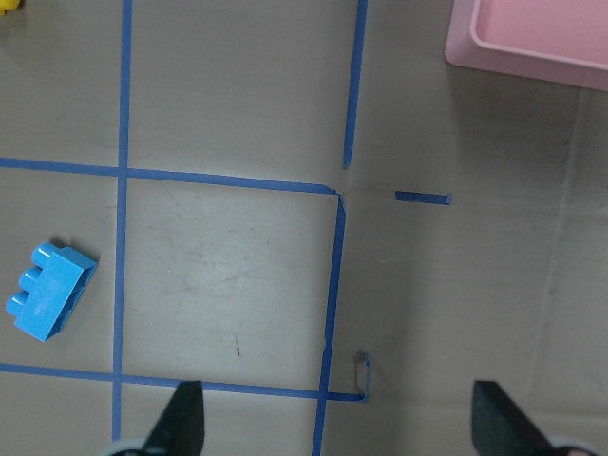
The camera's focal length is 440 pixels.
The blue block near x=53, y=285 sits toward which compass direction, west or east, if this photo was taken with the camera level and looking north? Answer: West
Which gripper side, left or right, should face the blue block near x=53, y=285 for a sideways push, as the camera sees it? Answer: Left
